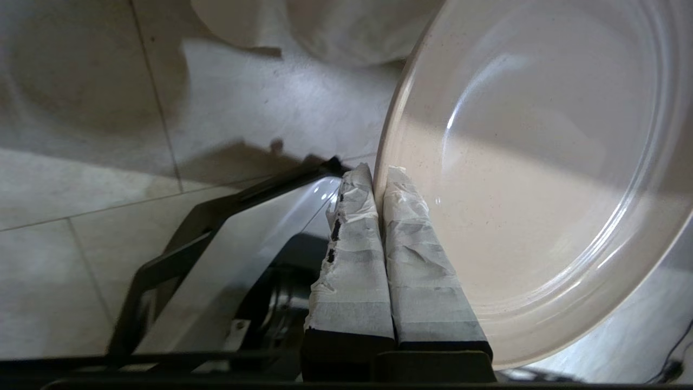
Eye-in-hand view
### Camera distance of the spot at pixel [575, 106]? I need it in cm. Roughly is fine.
17 centimetres.

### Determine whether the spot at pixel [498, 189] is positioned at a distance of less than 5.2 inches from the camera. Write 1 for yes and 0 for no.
0

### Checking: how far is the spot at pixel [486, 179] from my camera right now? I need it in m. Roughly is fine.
0.17 metres.

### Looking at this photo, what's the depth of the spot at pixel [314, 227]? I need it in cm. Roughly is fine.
51 centimetres.

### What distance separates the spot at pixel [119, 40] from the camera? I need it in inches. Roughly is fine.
21 inches.

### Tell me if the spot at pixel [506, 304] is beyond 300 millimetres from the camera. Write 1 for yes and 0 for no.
0

